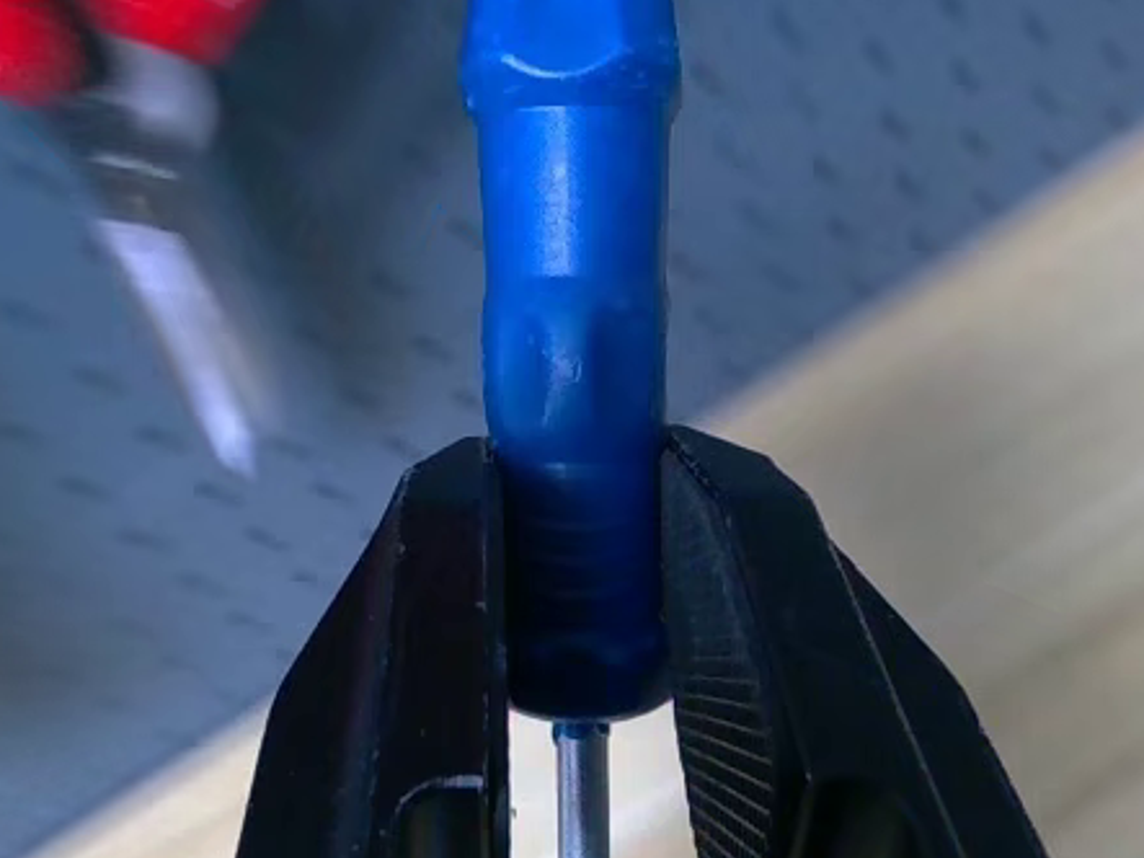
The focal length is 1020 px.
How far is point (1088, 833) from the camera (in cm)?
21.7
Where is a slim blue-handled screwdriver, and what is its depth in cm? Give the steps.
Location: (566, 140)
Endpoints: (484, 379), (662, 379)
Span in the image = 662 - 484 = 178 px
Real span ≈ 1.7 cm
Distance = focal length × real span / span in the image = 1020 × 1.7 / 178 = 9.7 cm
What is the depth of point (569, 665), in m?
0.092
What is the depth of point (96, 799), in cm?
33.8
